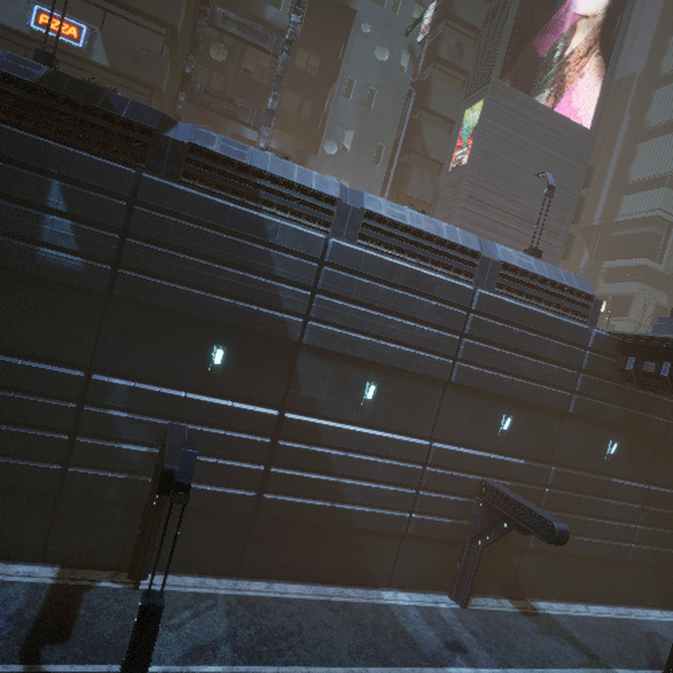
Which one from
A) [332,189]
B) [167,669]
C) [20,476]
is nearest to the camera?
[167,669]

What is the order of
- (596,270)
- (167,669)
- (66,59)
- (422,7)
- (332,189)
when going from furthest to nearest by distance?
(596,270)
(422,7)
(66,59)
(332,189)
(167,669)

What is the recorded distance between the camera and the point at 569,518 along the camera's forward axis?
19041mm

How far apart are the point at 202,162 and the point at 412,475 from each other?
12957mm

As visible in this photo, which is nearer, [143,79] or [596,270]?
[143,79]

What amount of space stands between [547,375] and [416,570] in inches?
368

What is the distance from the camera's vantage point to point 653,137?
49.7m

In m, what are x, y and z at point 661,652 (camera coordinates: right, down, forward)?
(13.00, 12.73, 17.89)

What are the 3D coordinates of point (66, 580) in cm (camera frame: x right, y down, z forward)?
(-787, 707, 1177)

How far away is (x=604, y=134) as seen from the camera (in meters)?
55.4

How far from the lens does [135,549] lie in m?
12.6

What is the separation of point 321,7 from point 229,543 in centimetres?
3024

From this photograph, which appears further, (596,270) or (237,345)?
(596,270)

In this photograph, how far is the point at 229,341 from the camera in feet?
44.2

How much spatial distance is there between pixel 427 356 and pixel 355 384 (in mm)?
2886

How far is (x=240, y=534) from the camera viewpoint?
1419 centimetres

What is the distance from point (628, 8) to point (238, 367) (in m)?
37.8

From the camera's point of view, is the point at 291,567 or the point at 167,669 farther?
the point at 291,567

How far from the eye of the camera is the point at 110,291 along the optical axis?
12.0 m

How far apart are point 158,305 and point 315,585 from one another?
442 inches

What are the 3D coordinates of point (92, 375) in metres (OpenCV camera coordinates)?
(-7.14, 1.14, 12.02)

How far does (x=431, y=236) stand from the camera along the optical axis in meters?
15.9

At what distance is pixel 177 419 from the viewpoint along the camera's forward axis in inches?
516
